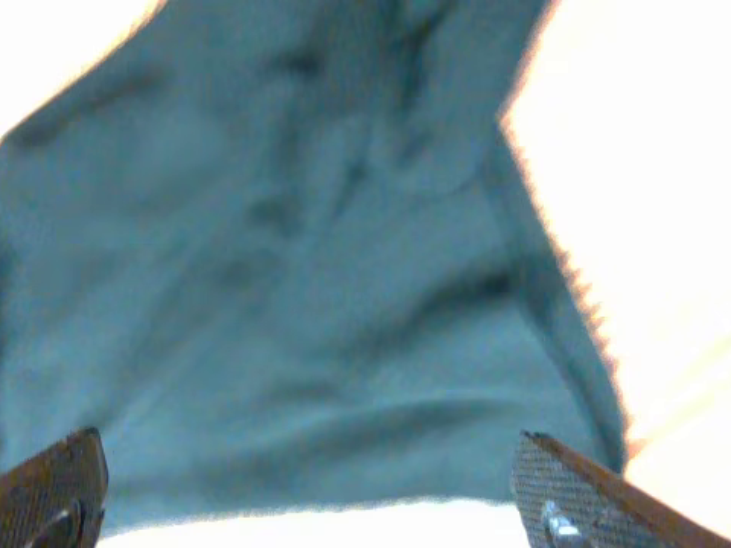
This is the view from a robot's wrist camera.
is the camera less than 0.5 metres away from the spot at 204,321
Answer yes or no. Yes
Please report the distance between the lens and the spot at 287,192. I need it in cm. 20.7 centimetres
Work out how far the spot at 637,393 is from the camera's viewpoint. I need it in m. 0.212 metres
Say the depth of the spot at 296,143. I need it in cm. 19.8 centimetres
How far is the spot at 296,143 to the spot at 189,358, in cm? 13.1 centimetres
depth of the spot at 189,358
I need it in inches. 10.1 inches
